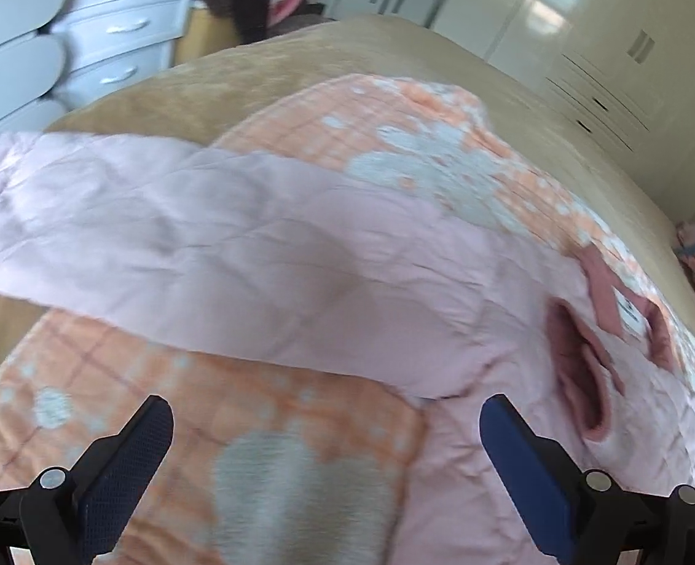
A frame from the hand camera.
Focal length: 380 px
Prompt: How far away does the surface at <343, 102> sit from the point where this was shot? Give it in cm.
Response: Maybe 45.7 cm.

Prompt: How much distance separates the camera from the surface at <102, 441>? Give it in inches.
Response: Looks like 2.8 in.

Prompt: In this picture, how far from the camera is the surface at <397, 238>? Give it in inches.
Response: Roughly 11.0 in.

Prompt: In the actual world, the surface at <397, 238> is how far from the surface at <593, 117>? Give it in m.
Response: My estimate is 2.573 m.

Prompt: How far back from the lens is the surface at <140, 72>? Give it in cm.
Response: Estimated at 104.3 cm.

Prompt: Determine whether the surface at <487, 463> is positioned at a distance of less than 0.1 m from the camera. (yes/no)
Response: no

